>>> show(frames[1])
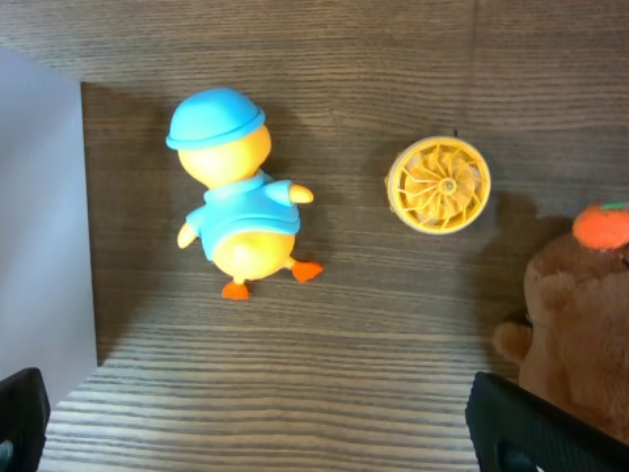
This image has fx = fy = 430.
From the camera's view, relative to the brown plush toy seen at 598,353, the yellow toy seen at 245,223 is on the left.
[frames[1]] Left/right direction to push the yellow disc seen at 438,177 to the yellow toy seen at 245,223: left.
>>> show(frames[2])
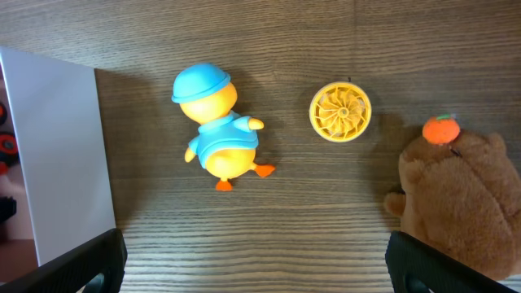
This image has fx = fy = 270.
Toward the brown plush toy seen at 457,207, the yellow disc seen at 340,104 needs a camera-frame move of 0.07 m right, 0.08 m down and 0.05 m back.
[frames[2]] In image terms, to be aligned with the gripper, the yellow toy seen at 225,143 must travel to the right.
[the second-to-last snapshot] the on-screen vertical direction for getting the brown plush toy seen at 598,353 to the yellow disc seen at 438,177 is up
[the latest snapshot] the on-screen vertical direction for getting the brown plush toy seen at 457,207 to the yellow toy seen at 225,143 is up
